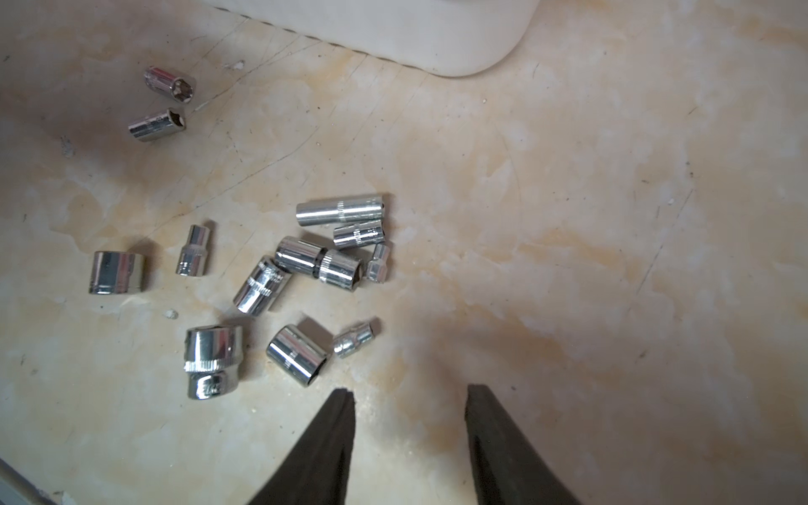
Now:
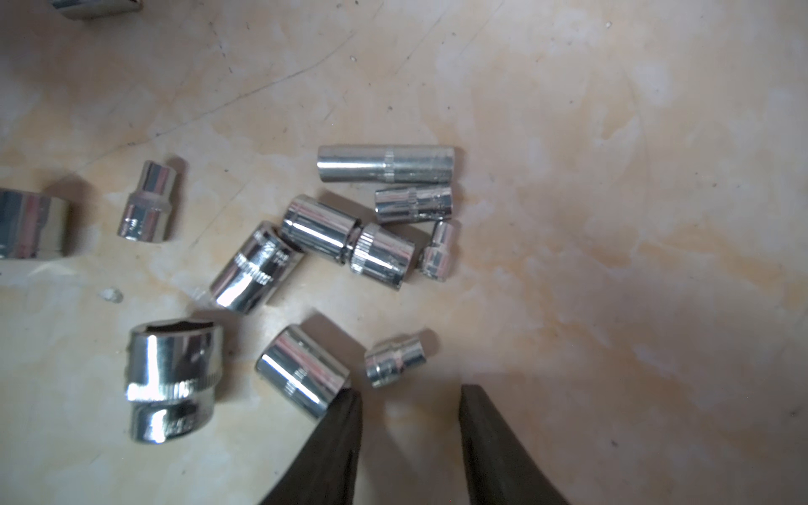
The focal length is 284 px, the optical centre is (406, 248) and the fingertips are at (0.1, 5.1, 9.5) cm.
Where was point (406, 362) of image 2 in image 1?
[360, 340]
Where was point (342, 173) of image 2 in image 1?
[312, 219]
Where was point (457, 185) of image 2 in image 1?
[389, 219]
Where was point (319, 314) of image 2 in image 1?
[305, 315]
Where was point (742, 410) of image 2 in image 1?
[604, 357]
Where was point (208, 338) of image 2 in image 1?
[232, 332]
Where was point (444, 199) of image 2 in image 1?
[376, 229]
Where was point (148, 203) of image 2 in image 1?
[193, 251]
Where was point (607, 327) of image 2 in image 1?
[500, 305]
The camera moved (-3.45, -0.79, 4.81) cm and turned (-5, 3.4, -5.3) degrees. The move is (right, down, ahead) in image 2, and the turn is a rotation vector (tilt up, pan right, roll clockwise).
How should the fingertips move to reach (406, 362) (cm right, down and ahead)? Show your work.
In image 1: (360, 340)
Lens distortion: small
Without the rotation = (360, 340) rotated by (5, -3.4, 5.3) degrees = (337, 309)
Disparity in x = 337 - 406 = -69 px
Pixels from centre = 337 - 406 = -69 px
Depth = (focal length · move right - pixels from centre · move ahead) / disparity = (284 · (-3.45) - (-69) · 4.81) / (-69) = (-979.8 - (-331.89)) / (-69) = -647.91 / (-69) = 9.4 cm
Right of the camera ≈ 0.0 cm
Down from the camera ≈ 3.5 cm
From the fingertips = (right, down, depth) - fingertips = (0.0, 3.5, 9.4) - (0.1, 5.1, 9.5) = (-0.1, -1.6, -0.1) cm
Between the fingers? maybe
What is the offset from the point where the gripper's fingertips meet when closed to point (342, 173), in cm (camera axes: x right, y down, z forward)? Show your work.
In image 1: (312, 219)
Lens distortion: small
Without the rotation = (312, 219) rotated by (5, -3.4, 5.3) degrees = (296, 183)
Disparity in x = 296 - 342 = -46 px
Pixels from centre = 296 - 406 = -110 px
Depth = (focal length · move right - pixels from centre · move ahead) / disparity = (284 · (-3.45) - (-110) · 4.81) / (-46) = (-979.8 - (-529.1)) / (-46) = -450.7 / (-46) = 9.8 cm
Right of the camera ≈ -2.2 cm
Down from the camera ≈ -2.4 cm
From the fingertips = (right, down, depth) - fingertips = (-2.2, -2.4, 9.8) - (0.1, 5.1, 9.5) = (-2.3, -7.5, 0.3) cm
Between the fingers? no
